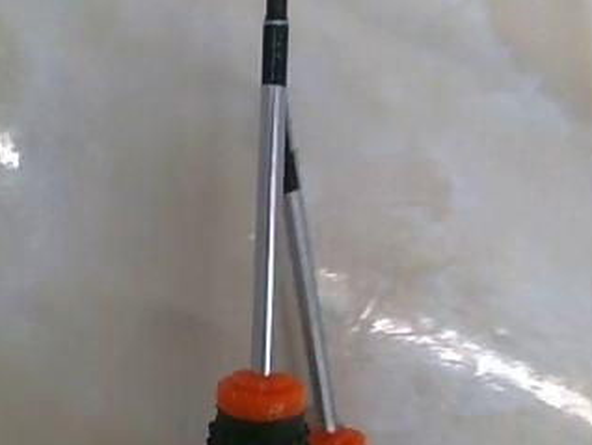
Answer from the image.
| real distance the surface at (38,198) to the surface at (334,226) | 4 cm |
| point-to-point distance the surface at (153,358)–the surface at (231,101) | 4 cm |
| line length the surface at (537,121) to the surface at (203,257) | 6 cm |
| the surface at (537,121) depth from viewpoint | 12 cm |
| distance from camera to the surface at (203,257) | 11 cm |
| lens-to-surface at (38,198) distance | 10 cm |
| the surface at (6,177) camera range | 10 cm |
